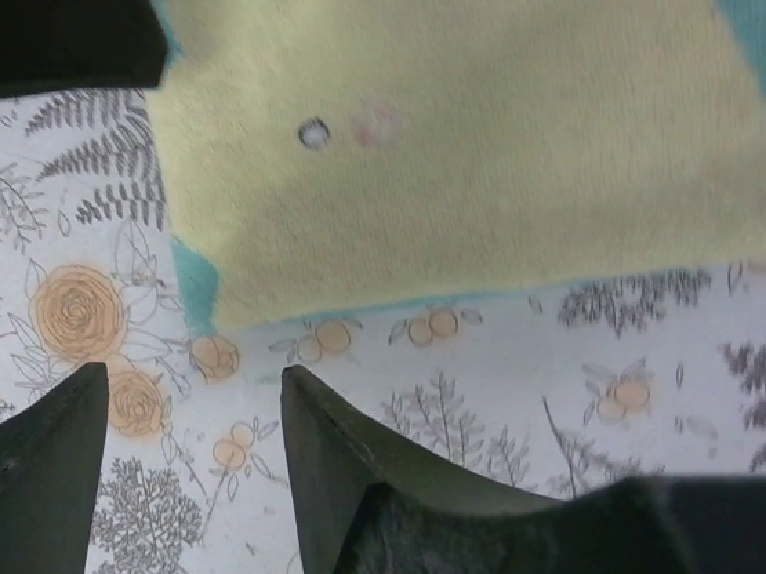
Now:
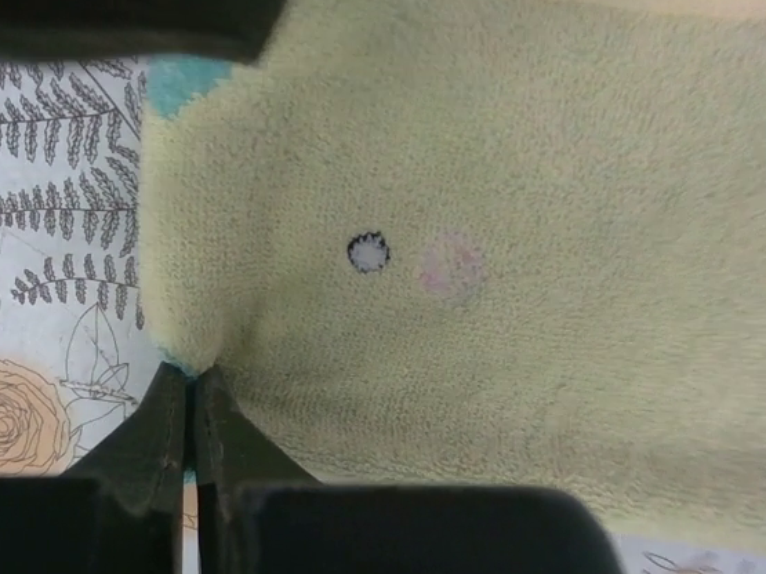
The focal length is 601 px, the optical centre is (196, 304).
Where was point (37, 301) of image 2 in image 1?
[93, 220]
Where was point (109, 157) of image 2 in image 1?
[127, 115]
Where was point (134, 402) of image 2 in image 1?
[162, 283]
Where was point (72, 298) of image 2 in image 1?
[114, 215]
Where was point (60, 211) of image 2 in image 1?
[100, 157]
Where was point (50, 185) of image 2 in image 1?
[92, 140]
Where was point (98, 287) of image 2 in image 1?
[130, 204]
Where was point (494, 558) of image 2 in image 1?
on the gripper
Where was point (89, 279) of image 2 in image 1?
[123, 200]
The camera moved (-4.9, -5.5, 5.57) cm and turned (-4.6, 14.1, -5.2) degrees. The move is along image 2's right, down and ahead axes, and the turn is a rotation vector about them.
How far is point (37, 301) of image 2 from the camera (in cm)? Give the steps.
Same point in image 1: (93, 220)
Lens distortion: small
Corrected for the turn = (93, 220) rotated by (4.6, -14.1, 5.2) degrees = (-61, 145)
Shift in y = 145 − 301 = -156 px
Pixels from centre = 145 − 304 = -159 px
Depth = (focal length × move down − pixels from centre × move ahead) ÷ shift = (601 × (-5.5) − (-159) × 5.57) ÷ (-156) = (-3305.5 − (-885.63)) ÷ (-156) = -2419.87 ÷ (-156) = 15.5 cm
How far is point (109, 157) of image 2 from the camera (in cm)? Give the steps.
Same point in image 1: (127, 115)
Lens distortion: small
Corrected for the turn = (127, 115) rotated by (4.6, -14.1, 5.2) degrees = (-13, 34)
Shift in y = 34 − 157 = -123 px
Pixels from centre = 34 − 304 = -270 px
Depth = (focal length × move down − pixels from centre × move ahead) ÷ shift = (601 × (-5.5) − (-270) × 5.57) ÷ (-123) = (-3305.5 − (-1503.9)) ÷ (-123) = -1801.6 ÷ (-123) = 14.6 cm
